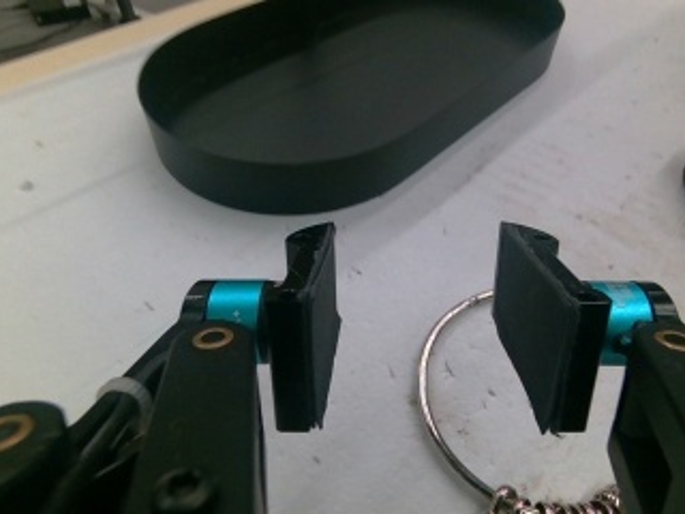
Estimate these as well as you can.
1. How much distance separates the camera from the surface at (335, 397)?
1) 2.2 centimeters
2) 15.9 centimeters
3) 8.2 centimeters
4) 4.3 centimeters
2
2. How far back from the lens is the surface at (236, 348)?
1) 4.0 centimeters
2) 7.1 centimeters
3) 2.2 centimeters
2
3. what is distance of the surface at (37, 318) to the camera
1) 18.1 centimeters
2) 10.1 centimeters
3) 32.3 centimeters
1
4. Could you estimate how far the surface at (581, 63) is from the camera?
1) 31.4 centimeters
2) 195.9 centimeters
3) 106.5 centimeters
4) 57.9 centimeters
1
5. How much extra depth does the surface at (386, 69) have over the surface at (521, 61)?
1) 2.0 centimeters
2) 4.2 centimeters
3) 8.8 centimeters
2
